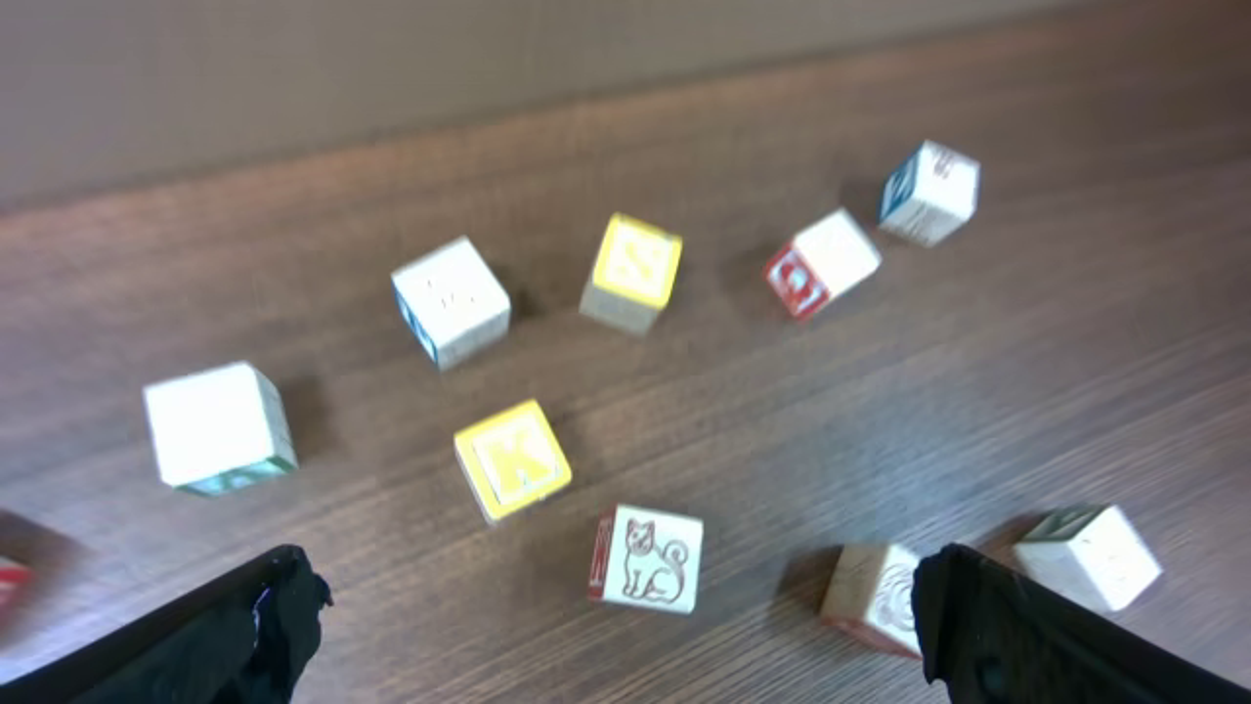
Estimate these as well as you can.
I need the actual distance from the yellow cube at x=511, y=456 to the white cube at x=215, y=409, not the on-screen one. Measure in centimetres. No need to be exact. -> about 9 centimeters
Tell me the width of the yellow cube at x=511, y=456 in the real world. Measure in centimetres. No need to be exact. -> about 3 centimeters
